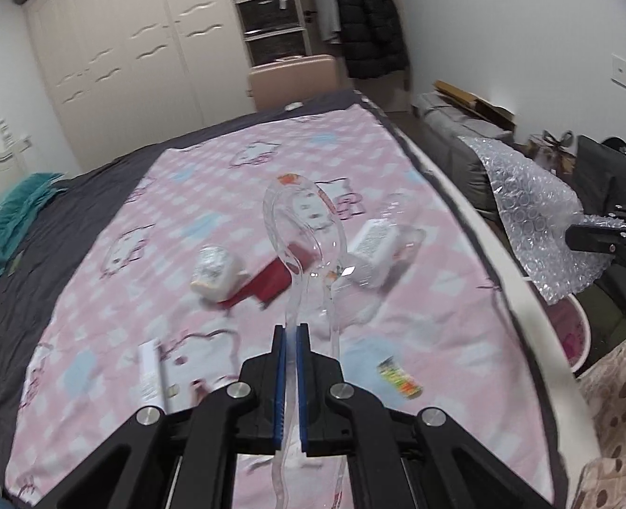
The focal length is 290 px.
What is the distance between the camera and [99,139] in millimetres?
1642

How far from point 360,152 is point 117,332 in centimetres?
61.0

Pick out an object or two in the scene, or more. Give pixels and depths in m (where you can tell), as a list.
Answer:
- white box [150, 374]: 0.284 m
- white jar [212, 272]: 0.355 m
- clear plastic blister shell [299, 232]
- pink bin [574, 331]
- clear bottle [378, 246]
- small wrapper [400, 376]: 0.265 m

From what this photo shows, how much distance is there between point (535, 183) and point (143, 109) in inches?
85.56

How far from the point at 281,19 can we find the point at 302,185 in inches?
73.95

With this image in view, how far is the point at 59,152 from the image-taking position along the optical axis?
1.457 m

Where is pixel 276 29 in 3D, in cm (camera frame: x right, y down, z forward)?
(-20.0, -141.8, 140.0)

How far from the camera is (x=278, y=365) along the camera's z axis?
0.091 metres

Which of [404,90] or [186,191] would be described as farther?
[404,90]

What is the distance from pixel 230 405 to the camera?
0.068 metres

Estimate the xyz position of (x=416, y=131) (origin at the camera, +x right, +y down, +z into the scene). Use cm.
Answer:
(77.5, -90.9, 190.6)

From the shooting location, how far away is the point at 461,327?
0.269 meters

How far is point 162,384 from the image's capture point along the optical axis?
281 millimetres

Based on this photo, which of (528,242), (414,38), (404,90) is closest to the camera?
(528,242)

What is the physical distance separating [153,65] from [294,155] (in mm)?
1562

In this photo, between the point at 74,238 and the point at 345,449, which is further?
the point at 74,238

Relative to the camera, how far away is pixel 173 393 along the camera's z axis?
0.916 ft

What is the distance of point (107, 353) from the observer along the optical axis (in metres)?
0.331
